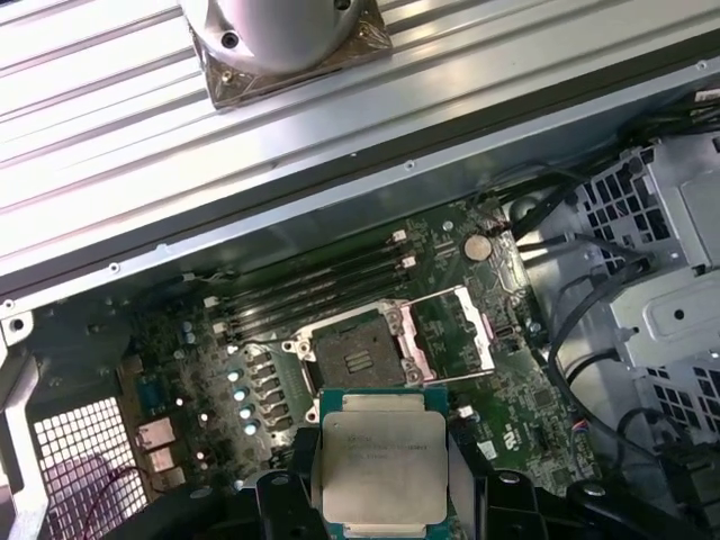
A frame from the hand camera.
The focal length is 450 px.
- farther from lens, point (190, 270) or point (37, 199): Point (37, 199)
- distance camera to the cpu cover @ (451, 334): 33.7 centimetres
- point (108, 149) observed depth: 38.0 centimetres
